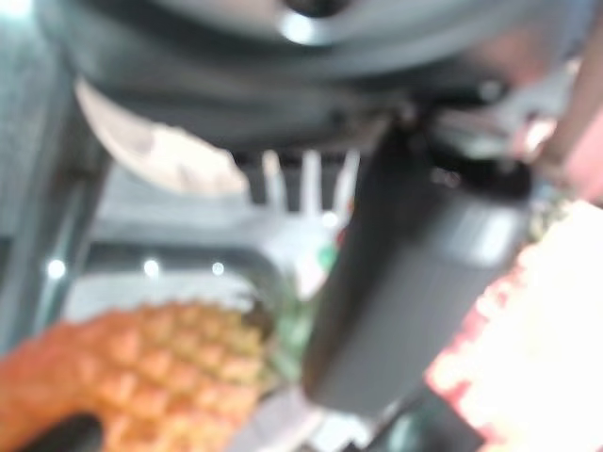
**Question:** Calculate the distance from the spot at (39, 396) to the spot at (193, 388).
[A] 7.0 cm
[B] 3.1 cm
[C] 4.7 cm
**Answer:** [C]

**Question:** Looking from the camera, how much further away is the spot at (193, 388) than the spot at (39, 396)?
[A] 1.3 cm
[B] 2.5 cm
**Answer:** [B]

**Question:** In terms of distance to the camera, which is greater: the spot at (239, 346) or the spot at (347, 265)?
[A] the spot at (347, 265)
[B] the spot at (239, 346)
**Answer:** [B]

